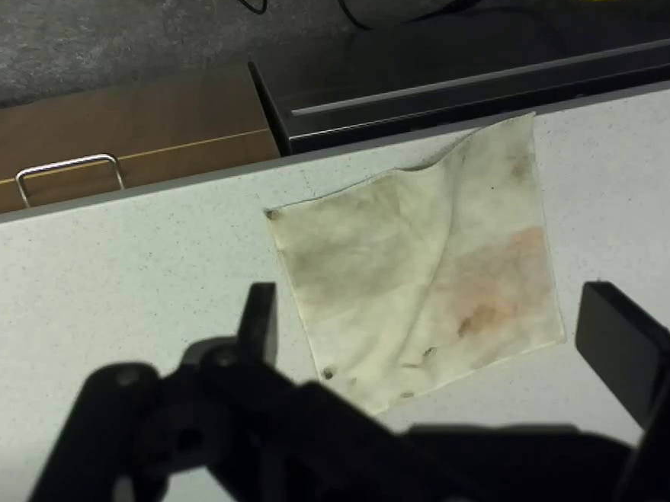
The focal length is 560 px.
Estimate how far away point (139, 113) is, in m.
0.930
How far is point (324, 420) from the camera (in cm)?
8.9
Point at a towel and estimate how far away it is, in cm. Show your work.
Location: (415, 251)
Endpoints: (301, 319), (543, 227)
Apparent span = sqrt((543 - 301)**2 + (319 - 227)**2) = 259 px
True span ~ 27.4 cm
Depth = focal length * true span / apparent span = 560 * 27.4 / 259 = 59.2 cm
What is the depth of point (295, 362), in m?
0.618
